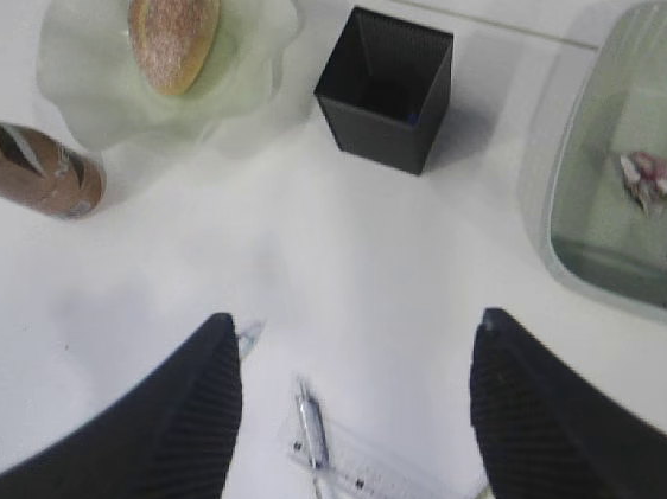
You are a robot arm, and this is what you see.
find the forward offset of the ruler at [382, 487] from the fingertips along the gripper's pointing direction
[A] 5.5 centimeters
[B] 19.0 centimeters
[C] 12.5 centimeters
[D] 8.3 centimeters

B

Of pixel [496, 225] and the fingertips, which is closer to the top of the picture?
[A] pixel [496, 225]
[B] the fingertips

A

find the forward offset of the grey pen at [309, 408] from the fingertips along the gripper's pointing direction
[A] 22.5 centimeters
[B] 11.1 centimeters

A

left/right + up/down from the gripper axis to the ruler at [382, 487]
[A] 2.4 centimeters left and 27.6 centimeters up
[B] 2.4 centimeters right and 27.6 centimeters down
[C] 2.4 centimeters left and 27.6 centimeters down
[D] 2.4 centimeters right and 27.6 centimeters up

B

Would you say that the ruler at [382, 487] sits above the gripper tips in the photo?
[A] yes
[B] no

B

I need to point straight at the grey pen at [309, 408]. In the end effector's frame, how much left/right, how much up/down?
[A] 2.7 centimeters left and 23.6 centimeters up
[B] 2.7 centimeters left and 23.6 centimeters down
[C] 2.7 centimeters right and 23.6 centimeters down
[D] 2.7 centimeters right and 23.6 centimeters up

B

